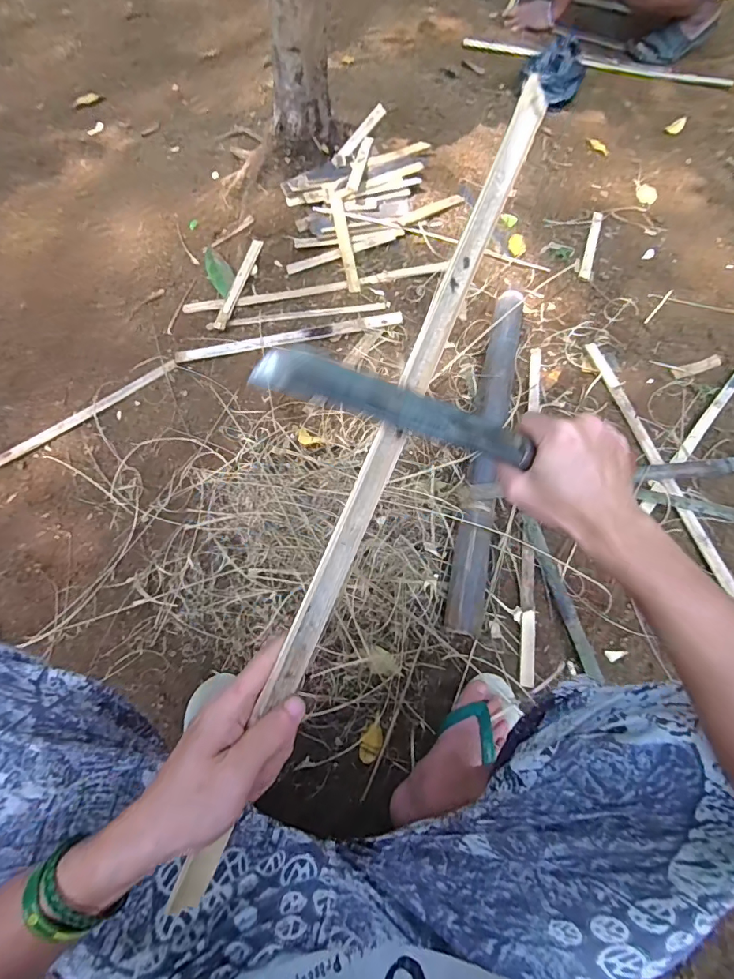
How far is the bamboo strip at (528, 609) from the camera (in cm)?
80.9
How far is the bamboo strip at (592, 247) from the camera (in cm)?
117.7
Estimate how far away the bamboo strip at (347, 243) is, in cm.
100.5
